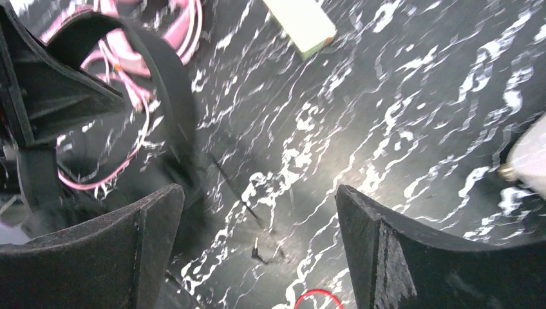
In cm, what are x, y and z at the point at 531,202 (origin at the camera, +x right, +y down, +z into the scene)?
(35.2, 6.1, 37.7)

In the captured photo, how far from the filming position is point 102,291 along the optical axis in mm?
78

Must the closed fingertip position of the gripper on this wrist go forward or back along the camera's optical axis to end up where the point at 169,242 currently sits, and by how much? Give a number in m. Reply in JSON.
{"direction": "back", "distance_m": 0.018}

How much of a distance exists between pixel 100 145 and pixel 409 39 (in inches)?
21.04

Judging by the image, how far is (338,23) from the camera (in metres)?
0.437

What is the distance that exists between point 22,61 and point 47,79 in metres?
0.018

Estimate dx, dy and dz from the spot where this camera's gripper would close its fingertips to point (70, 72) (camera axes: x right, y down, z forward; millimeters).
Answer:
(-142, -80, 54)

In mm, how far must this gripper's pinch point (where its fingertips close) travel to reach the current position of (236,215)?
300

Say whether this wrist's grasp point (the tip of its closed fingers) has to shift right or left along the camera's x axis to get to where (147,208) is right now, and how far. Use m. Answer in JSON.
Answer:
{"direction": "left", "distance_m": 0.040}

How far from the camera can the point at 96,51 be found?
1.622 feet

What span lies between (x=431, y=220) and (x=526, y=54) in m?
0.272

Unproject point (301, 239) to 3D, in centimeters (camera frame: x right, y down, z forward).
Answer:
(4.2, 12.3, 41.8)

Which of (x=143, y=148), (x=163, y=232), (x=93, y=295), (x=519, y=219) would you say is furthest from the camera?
(x=143, y=148)

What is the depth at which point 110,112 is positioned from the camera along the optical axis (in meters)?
0.251

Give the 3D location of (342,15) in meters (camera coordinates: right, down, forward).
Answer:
(0.108, -0.224, 0.437)

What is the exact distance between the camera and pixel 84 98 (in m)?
0.225

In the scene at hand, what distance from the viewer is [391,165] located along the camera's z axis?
0.408 metres

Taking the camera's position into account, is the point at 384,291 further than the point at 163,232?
No

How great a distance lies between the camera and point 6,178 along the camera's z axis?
17.41 inches

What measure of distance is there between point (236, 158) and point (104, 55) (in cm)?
30.4

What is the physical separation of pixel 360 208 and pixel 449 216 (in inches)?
14.11

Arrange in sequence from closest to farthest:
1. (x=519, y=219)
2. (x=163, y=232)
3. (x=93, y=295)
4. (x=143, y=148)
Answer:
(x=93, y=295), (x=163, y=232), (x=519, y=219), (x=143, y=148)

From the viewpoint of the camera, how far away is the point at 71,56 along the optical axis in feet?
0.677

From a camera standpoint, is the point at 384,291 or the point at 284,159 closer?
the point at 384,291

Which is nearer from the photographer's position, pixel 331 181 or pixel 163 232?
pixel 163 232

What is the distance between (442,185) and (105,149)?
541 mm

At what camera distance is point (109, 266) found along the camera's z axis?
0.081 metres
